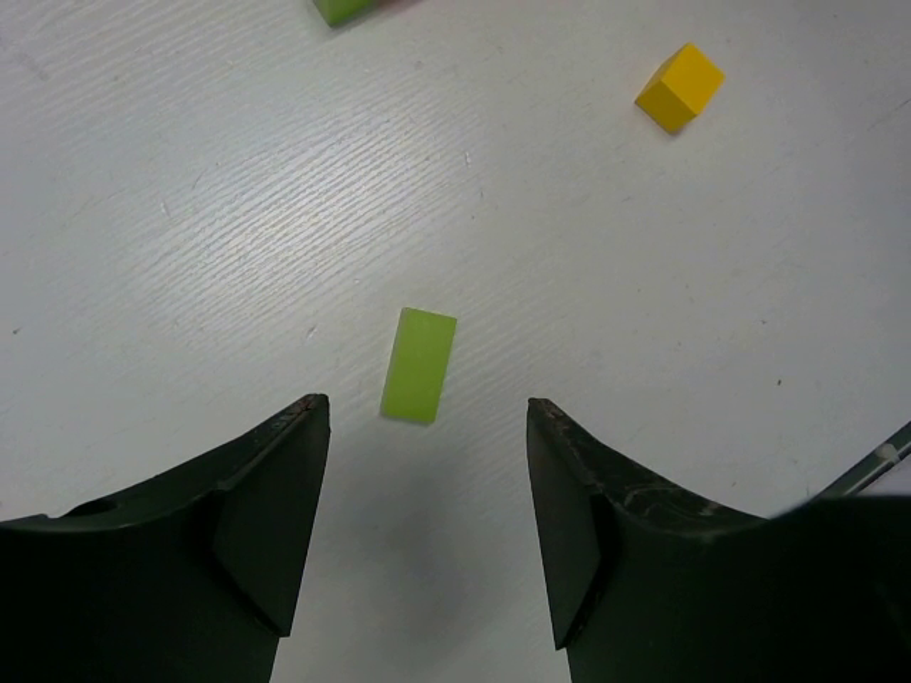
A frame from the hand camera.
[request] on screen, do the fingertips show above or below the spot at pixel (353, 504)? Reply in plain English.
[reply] In the shot, the fingertips are above the spot at pixel (353, 504).
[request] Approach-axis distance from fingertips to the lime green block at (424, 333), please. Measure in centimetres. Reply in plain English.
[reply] Along the gripper's pointing direction, the lime green block at (424, 333) lies ahead of the fingertips by 8.5cm.
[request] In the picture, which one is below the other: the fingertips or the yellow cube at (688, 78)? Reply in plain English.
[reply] The fingertips appear below the yellow cube at (688, 78) in the picture.
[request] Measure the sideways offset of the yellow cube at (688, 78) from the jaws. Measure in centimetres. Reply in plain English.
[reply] The arm's lateral step to align the jaws with the yellow cube at (688, 78) is 11.8cm right.
